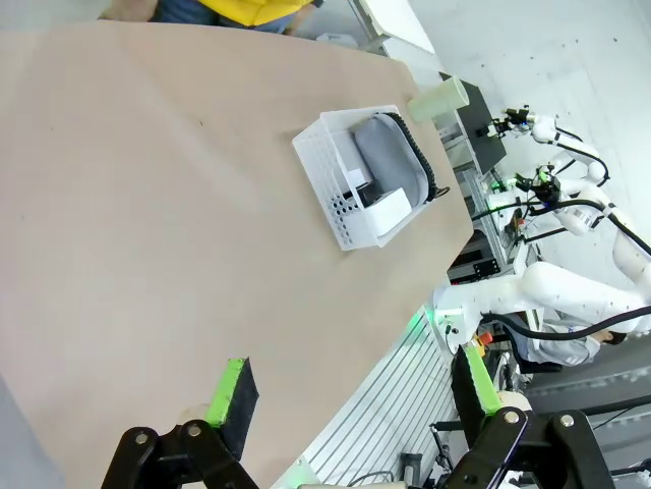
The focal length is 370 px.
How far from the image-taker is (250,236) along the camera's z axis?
45.2cm

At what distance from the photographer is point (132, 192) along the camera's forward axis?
34.5 cm

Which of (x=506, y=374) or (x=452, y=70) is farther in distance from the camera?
(x=452, y=70)

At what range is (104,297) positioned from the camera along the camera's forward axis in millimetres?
299

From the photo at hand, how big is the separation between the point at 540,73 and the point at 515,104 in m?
0.370

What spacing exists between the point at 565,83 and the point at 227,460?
338.7cm

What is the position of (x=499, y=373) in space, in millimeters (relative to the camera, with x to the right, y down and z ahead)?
(615, 434, 1155)

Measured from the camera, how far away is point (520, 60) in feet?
8.314

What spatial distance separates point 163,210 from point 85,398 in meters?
0.209

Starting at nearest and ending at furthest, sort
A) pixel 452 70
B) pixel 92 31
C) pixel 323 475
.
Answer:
1. pixel 92 31
2. pixel 323 475
3. pixel 452 70

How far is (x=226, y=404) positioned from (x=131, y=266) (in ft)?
0.903

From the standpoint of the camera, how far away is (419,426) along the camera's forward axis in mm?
893

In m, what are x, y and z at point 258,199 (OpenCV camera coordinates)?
(-0.087, -0.067, 0.477)

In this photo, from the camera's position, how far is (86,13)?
106.8 cm

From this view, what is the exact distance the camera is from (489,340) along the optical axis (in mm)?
1121

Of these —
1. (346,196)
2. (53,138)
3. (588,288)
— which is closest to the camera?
(53,138)

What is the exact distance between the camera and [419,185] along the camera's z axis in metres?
0.667

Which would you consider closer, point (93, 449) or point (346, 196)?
point (93, 449)

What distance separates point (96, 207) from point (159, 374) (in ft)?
0.571

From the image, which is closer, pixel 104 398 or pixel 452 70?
pixel 104 398

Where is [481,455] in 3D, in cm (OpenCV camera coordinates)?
(3.7, 4.9, 7.3)

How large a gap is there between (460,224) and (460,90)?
1.275ft

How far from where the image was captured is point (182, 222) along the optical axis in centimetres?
38.4
